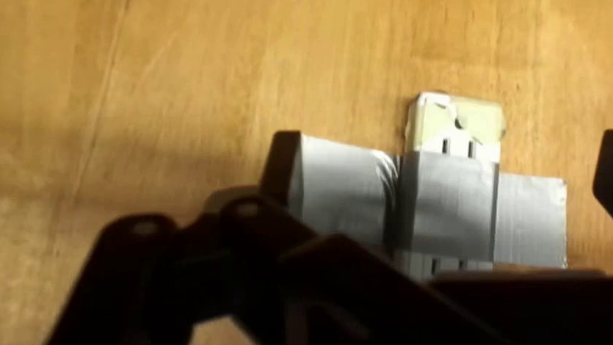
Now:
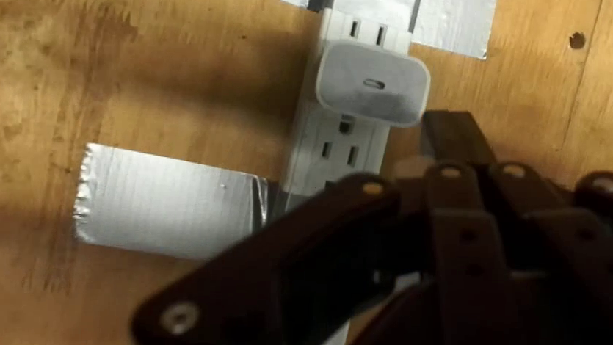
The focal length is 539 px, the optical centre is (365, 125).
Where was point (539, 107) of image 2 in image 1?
out of view
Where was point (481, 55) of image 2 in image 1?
[563, 264]
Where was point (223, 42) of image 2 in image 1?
hidden
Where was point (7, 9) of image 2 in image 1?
hidden
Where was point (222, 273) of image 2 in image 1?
on the gripper
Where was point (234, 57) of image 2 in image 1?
hidden
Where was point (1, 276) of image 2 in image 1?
out of view
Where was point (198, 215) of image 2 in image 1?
out of view
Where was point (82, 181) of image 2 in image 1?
out of view
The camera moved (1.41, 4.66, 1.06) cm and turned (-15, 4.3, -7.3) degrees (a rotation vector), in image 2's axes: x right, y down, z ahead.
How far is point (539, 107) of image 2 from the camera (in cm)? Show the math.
Same point in image 1: out of view, so can't triangulate
Estimated depth ≈ 30.1 cm
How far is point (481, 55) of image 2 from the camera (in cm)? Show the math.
Same point in image 1: (563, 264)
Lens distortion: small
With the camera's turn undone = (563, 264) rotated by (15, -4.3, 7.3) degrees = (503, 139)
Disparity in y = 139 − 55 = 84 px
Pixels from centre = 139 − 125 = 14 px
Depth = (focal length × move down − pixels from centre × move ahead) / disparity = (539 × 4.66 − 14 × 1.06) / 84 = (2511.74 − 14.84) / 84 = 2496.9 / 84 = 29.7 cm
